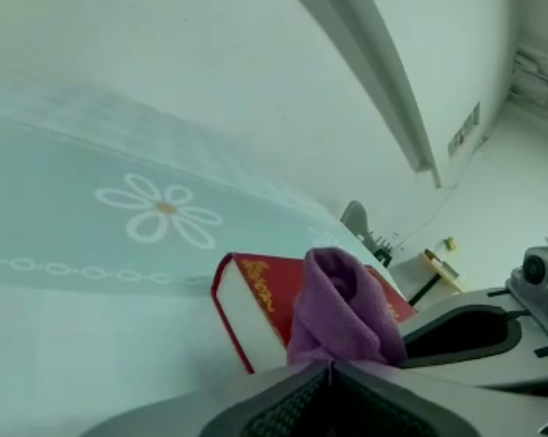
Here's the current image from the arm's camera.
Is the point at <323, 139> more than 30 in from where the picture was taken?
Yes
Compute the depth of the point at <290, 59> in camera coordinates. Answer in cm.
It's roughly 81 cm from the lens.
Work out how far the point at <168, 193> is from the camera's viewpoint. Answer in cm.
Somewhere near 33 cm.
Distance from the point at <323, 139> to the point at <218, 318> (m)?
I'd say 1.12 m.
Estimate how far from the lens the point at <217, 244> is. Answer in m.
It's roughly 0.28 m from the lens.
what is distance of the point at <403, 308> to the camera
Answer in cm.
Around 28 cm.
